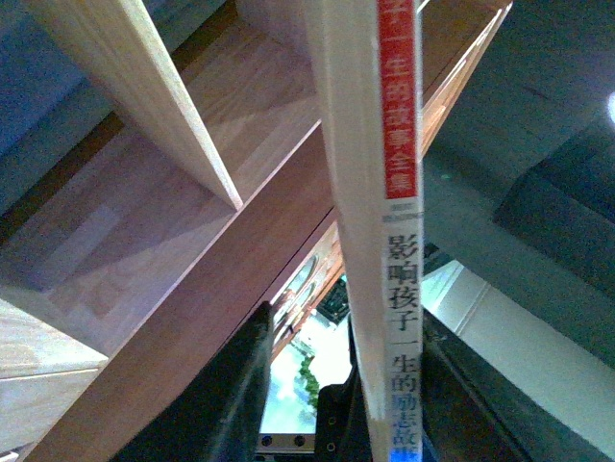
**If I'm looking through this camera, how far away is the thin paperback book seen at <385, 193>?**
0.068 m

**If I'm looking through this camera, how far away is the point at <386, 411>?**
0.084 m

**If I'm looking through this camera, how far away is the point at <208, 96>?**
0.706 m

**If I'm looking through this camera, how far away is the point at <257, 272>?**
0.736 m

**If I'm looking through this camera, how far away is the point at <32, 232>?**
0.650 m

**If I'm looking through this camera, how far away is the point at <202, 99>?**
0.704 m

